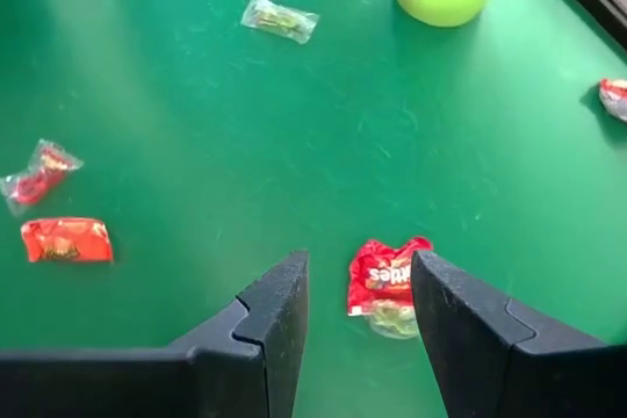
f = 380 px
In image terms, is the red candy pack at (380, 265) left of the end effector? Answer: No
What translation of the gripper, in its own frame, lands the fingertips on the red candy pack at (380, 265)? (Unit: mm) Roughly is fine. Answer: The gripper should go 32 millimeters right, 114 millimeters down and 205 millimeters forward.
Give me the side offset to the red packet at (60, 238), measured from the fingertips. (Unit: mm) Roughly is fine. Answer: Should be 249 millimeters left.
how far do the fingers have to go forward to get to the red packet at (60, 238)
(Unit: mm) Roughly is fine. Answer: Around 201 millimeters to go.
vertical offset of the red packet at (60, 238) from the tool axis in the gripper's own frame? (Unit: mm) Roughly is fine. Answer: For the arm to point straight at the red packet at (60, 238), its up/down shift in gripper coordinates is 86 millimeters down.
